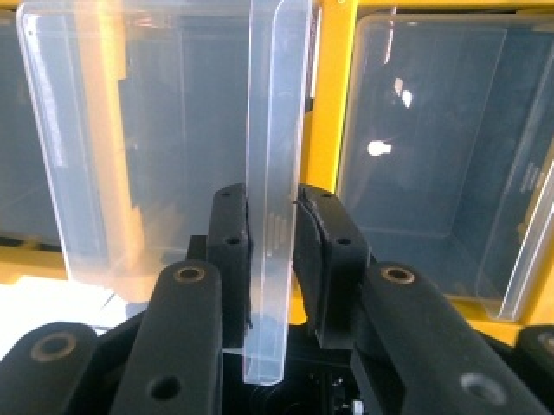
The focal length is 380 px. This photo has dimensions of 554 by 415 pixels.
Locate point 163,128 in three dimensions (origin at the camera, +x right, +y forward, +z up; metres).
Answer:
(-0.054, 0.175, 0.038)

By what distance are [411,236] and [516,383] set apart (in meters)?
0.189

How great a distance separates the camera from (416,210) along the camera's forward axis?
0.758 feet

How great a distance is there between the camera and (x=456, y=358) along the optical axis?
0.056 metres

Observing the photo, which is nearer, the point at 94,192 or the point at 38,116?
the point at 38,116

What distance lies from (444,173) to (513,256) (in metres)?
0.068

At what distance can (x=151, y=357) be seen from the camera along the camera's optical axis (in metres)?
0.053

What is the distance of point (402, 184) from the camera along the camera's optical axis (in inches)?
8.92

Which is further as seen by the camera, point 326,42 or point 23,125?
point 23,125

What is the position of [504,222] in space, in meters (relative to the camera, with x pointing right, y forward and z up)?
(0.098, 0.171, -0.006)

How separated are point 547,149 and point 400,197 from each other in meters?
0.085

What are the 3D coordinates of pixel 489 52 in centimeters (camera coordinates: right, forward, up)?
(10.3, 19.4, 7.6)

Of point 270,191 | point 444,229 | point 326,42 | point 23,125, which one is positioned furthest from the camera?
point 444,229

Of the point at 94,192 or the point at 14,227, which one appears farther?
the point at 14,227

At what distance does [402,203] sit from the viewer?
9.07 inches

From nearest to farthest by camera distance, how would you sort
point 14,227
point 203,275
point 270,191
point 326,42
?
point 203,275 < point 270,191 < point 326,42 < point 14,227

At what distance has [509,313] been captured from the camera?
170 mm

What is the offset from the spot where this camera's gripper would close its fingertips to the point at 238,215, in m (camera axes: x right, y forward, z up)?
(-0.008, -0.021, 0.007)

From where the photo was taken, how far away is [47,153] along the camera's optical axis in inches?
5.91

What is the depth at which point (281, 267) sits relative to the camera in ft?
0.347

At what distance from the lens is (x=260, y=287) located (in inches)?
4.19

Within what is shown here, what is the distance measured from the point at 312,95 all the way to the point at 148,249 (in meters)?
0.112

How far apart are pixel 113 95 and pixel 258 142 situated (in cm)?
9.1

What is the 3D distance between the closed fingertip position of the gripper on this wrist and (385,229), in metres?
0.142

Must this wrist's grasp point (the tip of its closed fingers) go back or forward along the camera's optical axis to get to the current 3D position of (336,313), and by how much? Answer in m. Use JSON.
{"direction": "back", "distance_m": 0.029}

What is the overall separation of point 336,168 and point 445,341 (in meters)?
0.102

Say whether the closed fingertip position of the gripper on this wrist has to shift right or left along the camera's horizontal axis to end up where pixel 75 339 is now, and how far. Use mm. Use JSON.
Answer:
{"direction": "left", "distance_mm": 31}
